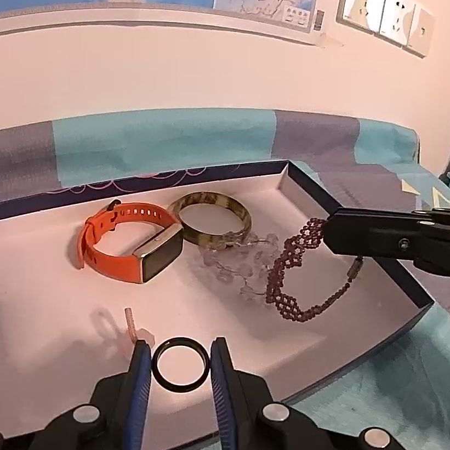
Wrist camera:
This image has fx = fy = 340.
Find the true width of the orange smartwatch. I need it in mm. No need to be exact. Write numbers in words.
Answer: Sixty-eight millimetres.
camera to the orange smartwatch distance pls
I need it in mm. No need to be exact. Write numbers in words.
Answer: Two hundred seven millimetres.
